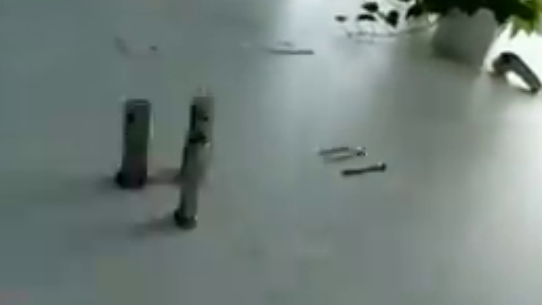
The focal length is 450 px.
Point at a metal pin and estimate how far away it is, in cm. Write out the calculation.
Pixel: (131, 175)
Edges: (130, 188), (138, 100)
Size in pixels = sqrt((138 - 130)^2 + (188 - 100)^2) = 88 px
Real size ≈ 6.0 cm
Distance from the camera = focal length * real size / size in pixels = 450 * 6.0 / 88 = 30.7 cm
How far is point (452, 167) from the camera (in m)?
0.385
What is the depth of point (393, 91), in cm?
49.0
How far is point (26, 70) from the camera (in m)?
0.385
